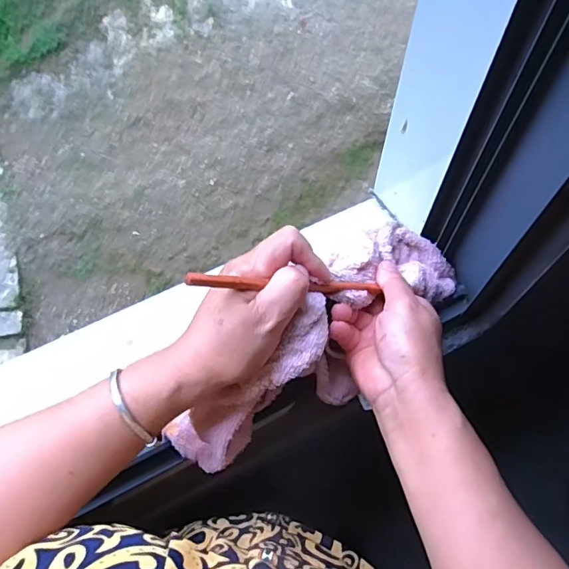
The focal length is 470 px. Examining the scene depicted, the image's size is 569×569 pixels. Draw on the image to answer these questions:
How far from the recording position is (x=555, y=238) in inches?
12.26

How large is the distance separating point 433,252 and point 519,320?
4.121 ft

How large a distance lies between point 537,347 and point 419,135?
1322 mm

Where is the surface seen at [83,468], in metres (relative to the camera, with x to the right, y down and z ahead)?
(-0.116, 0.107, 0.269)

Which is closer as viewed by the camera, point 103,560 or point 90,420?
point 103,560

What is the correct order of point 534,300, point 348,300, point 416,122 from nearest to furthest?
point 348,300
point 416,122
point 534,300

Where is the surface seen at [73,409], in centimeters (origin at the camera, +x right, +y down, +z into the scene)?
(-12.5, 7.4, 27.6)

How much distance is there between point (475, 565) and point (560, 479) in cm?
126.7

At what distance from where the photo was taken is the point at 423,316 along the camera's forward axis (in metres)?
0.324

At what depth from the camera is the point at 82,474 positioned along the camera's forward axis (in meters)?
0.270

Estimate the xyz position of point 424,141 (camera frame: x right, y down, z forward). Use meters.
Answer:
(0.117, -0.120, 0.389)

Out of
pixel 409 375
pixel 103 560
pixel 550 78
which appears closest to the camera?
pixel 103 560

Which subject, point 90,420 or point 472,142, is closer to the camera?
point 90,420

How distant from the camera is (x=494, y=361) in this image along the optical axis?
1.536m

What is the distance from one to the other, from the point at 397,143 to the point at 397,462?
262mm

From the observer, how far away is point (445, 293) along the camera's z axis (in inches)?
16.26

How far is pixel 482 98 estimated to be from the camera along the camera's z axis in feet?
0.921

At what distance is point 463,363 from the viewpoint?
61.86 inches

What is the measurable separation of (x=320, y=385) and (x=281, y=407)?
38 mm

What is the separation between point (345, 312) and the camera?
1.103 feet

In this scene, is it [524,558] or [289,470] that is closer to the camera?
[524,558]

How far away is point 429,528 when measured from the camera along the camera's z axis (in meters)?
0.294

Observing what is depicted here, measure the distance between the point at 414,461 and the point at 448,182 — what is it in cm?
20.1
